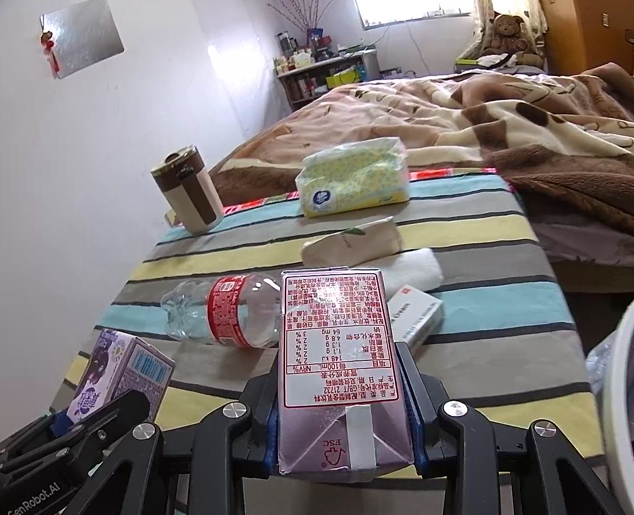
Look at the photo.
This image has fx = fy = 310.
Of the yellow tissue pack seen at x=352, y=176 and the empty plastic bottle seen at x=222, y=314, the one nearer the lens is the empty plastic bottle.
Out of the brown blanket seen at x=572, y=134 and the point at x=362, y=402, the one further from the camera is the brown blanket seen at x=572, y=134.
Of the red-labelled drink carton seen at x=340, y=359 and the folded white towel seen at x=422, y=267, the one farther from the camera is the folded white towel.
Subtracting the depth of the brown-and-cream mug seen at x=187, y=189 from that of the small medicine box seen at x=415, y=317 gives -212 millimeters.
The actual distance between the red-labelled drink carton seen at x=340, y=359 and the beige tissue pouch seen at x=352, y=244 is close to 174 millimeters.
